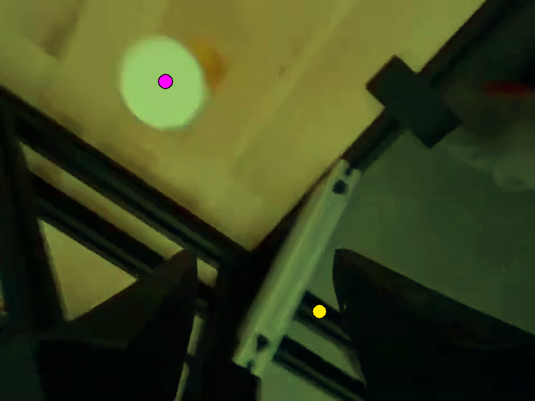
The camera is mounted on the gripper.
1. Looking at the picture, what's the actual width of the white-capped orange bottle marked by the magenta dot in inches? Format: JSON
{"answer_in": 2}
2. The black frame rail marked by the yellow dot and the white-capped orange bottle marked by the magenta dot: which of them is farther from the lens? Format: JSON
{"answer": "black frame rail"}
